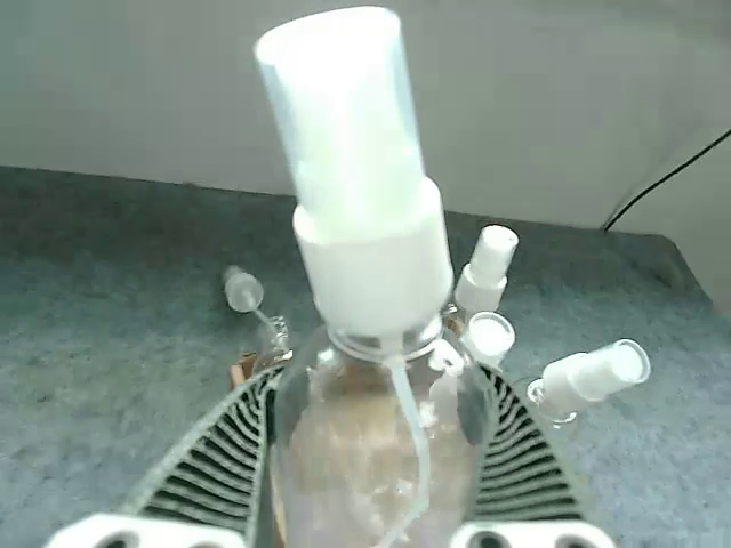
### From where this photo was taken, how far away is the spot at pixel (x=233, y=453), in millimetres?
Maybe 91 millimetres.

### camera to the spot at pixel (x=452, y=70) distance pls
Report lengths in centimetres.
41.2 centimetres or so.

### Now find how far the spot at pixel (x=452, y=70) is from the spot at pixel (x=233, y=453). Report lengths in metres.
I'd say 0.385 metres.

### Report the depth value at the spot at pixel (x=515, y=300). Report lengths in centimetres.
Around 44.0 centimetres.

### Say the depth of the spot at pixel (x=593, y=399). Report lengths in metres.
I'd say 0.214 metres.

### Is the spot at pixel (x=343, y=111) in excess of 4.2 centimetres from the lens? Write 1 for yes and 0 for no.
1

